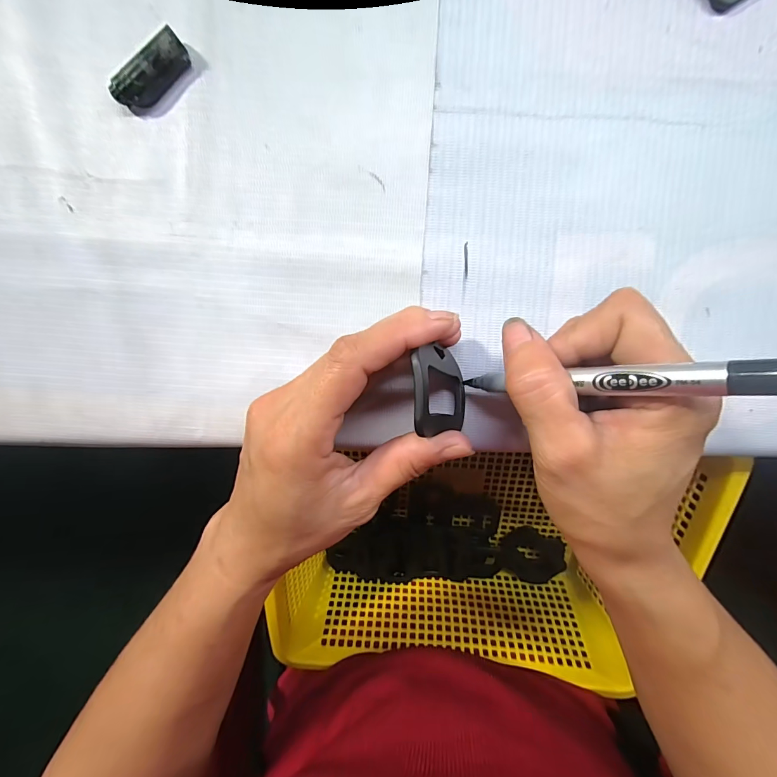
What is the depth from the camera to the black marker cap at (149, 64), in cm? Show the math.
Edge pixels: (182, 42), (120, 104)
Real span across the view ≈ 4.0 cm
Span in the image = √((182 − 120)² + (104 − 42)²) = 88 px
Focal length ≈ 390 px
Depth = focal length × real span ÷ span in the image = 390 × 4.0 ÷ 88 = 17.7 cm
